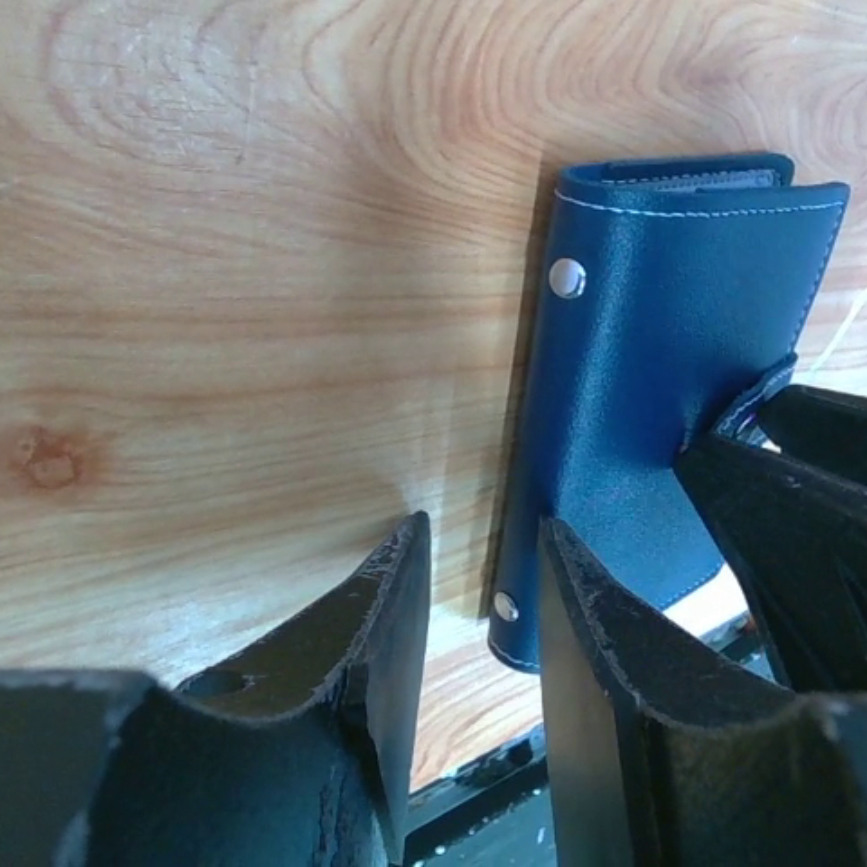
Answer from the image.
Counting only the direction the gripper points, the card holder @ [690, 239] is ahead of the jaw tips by 32 mm.
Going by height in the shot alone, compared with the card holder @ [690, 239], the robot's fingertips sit lower.
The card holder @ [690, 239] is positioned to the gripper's right.
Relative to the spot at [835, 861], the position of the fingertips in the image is higher.
